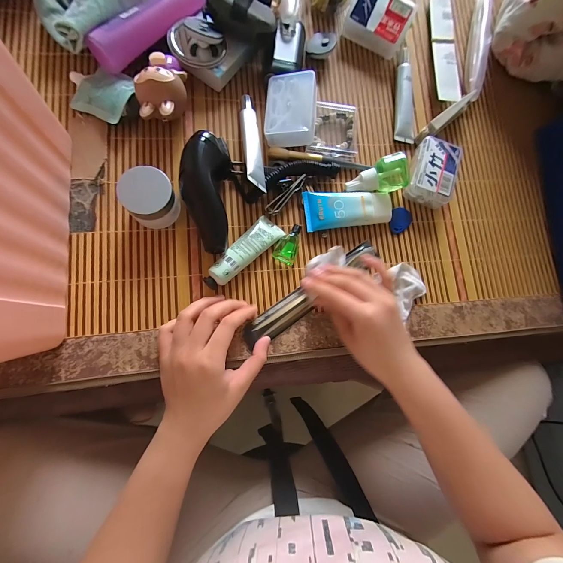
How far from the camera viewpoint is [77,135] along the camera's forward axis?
0.32 m

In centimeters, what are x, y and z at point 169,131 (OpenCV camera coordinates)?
(-14.0, -18.7, 33.5)

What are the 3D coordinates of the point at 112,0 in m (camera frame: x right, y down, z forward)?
(-0.189, -0.315, 0.300)

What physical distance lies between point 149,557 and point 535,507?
1.252ft

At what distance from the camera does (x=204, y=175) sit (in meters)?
0.29

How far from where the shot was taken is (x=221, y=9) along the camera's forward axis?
0.31m

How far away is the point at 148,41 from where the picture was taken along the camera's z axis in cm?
31.3

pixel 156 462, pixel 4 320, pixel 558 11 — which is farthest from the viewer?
pixel 558 11

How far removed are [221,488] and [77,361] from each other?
0.960 ft

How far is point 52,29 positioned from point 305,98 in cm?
28.9

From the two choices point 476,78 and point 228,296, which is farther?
point 476,78

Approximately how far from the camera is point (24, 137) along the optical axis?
0.772 feet

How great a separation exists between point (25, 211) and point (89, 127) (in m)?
0.15

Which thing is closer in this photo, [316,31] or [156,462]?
[156,462]

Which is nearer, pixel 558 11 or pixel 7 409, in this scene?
pixel 7 409

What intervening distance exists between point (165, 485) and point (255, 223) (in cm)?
28.8

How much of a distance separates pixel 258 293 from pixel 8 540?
34.9 centimetres

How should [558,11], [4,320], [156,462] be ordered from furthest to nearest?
[558,11] > [156,462] > [4,320]

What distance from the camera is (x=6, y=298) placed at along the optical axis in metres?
0.21

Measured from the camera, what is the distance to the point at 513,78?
405 millimetres

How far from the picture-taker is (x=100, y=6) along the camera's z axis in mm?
292

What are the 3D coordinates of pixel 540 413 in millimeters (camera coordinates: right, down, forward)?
(366, 187, 377)

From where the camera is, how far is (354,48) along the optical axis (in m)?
0.39
